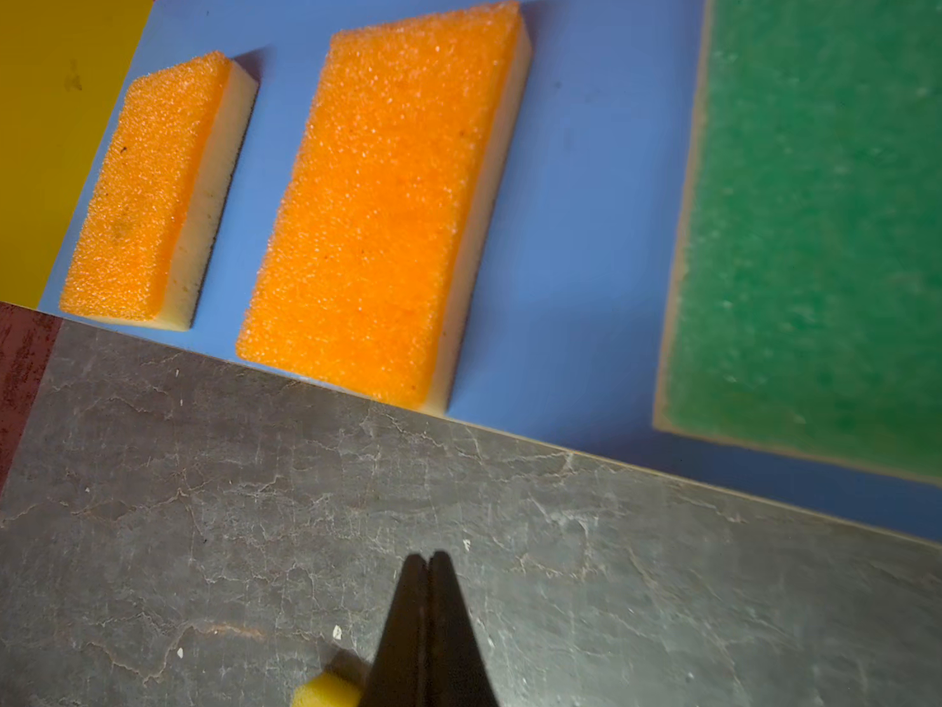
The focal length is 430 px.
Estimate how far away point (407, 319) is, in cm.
11.5
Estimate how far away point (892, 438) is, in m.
0.071
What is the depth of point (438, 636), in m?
0.070
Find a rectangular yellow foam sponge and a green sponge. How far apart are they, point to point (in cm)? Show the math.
Rectangular yellow foam sponge: pixel (137, 268), depth ≈ 17.5 cm
Green sponge: pixel (853, 321), depth ≈ 7.6 cm
Offset across the image ≈ 19.3 cm
Depth offset = 17.5 − 7.6 = 9.9 cm
Distance = √(offset across the image² + depth offset²) = √(19.3² + 9.9²) = 21.7 cm
